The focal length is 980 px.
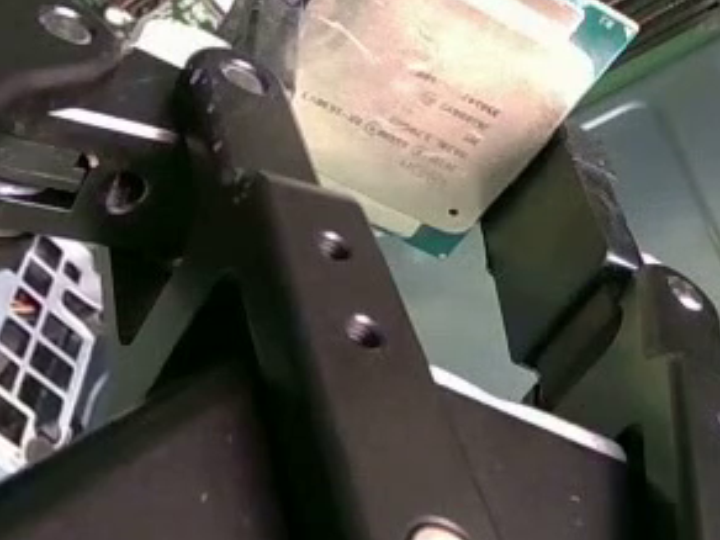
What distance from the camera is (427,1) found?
13.5 cm

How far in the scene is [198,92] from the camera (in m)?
0.11

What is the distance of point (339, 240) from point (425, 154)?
0.06 metres

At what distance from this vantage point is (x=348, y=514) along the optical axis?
0.07 meters

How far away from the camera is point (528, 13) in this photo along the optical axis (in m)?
0.14

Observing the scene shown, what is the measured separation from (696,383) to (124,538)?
0.06 metres

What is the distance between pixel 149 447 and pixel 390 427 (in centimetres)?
1.8

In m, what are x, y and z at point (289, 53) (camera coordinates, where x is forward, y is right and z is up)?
(0.133, -0.010, 0.030)

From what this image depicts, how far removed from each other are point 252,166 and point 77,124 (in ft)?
0.07

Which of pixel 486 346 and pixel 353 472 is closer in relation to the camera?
pixel 353 472

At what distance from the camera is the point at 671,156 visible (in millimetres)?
261

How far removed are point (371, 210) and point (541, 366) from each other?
0.131 ft

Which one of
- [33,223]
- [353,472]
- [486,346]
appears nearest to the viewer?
[353,472]

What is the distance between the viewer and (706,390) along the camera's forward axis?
10.4 centimetres

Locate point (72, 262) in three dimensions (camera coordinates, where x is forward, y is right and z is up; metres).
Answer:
(0.343, -0.100, 0.003)

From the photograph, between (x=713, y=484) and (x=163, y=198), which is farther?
(x=163, y=198)

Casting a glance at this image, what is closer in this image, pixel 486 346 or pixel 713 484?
pixel 713 484

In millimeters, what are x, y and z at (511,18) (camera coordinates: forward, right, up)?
(137, 22, 36)

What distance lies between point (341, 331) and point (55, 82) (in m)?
0.04

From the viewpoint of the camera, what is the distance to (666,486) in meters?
0.09

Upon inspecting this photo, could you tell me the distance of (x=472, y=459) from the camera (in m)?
0.09

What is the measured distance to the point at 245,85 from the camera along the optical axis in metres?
0.12

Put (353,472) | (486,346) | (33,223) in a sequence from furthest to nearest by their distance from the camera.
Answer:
(486,346) → (33,223) → (353,472)
